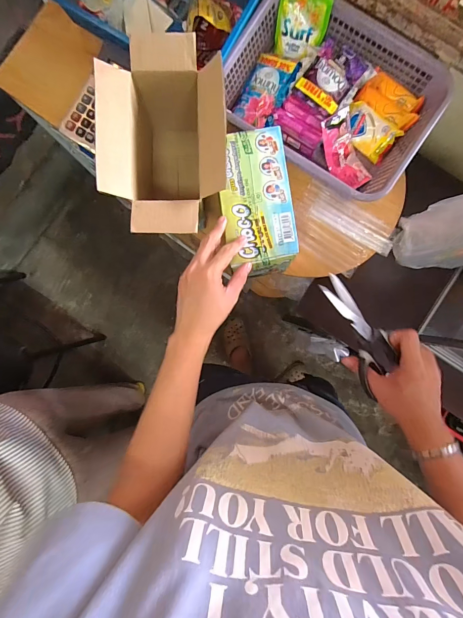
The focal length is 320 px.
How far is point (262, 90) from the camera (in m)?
0.56
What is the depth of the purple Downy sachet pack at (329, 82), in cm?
54.9
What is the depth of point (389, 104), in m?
0.56
